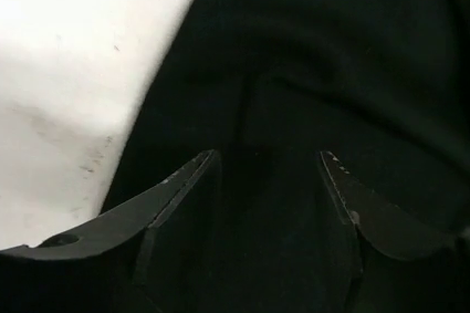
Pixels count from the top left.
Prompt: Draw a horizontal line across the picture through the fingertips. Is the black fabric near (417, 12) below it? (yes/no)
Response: no

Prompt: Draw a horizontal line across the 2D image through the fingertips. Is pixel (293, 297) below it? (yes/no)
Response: yes

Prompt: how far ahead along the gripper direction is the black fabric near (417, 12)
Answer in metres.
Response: 0.064 metres

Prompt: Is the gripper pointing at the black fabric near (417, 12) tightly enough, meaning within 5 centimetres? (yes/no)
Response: no

